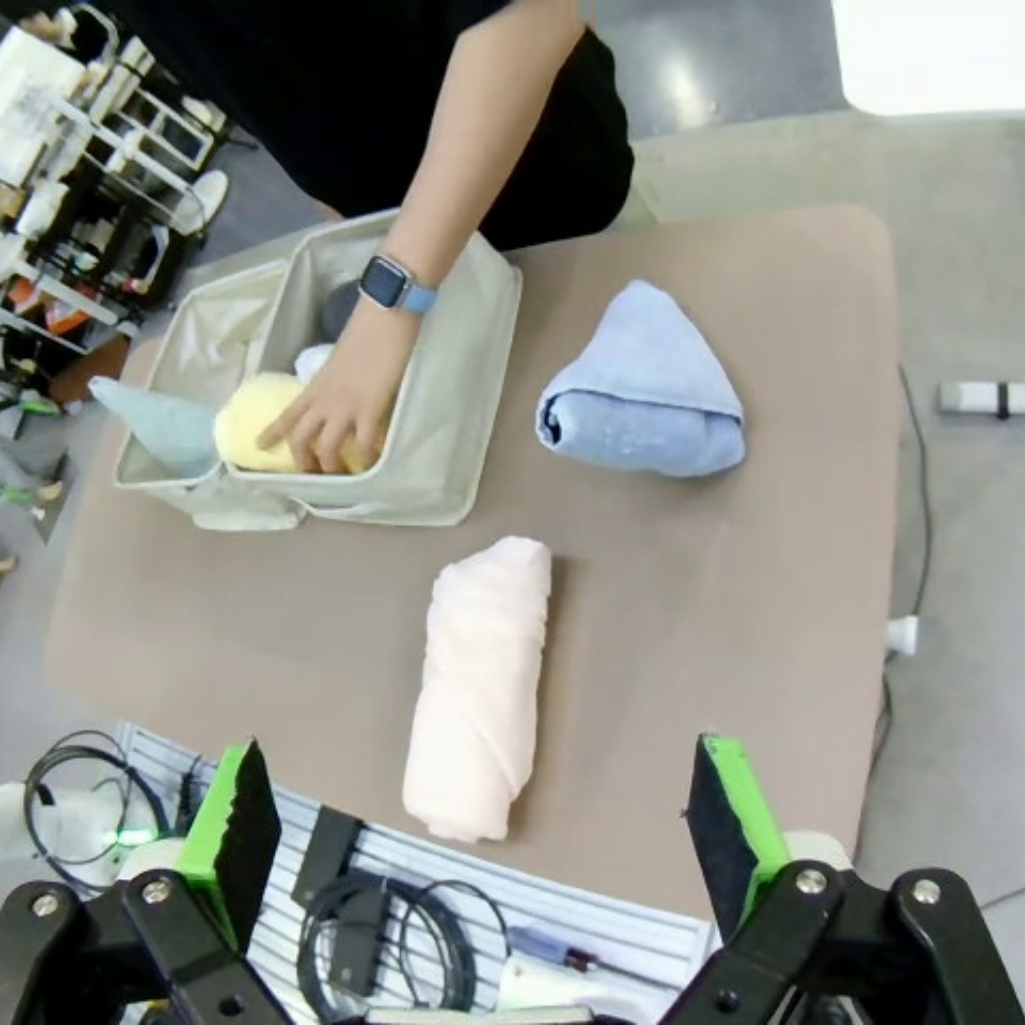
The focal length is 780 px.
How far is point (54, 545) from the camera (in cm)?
316.5
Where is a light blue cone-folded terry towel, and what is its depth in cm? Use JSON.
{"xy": [648, 400], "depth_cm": 51.1}
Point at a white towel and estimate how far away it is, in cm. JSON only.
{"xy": [472, 748], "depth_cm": 57.0}
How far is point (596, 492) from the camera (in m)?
0.655
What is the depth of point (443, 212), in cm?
57.0
